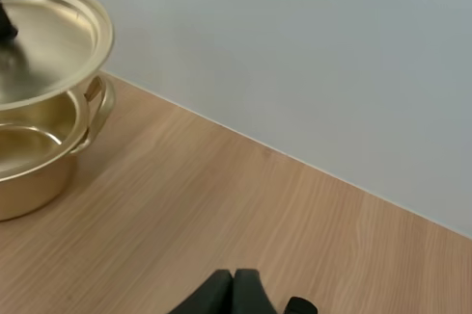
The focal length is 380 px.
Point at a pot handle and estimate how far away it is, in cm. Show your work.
Position in the image: (100, 86)
Edge pixels: (87, 146), (105, 77)
Size in pixels = sqrt((105 - 87)^2 + (146 - 77)^2) = 71 px
Actual size ≈ 6.3 cm
Depth = focal length * actual size / size in pixels = 380 * 6.3 / 71 = 33.7 cm
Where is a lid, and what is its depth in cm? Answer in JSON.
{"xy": [62, 43], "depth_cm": 29.7}
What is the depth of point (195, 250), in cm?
34.4
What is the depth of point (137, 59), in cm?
46.2
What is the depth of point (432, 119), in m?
0.38
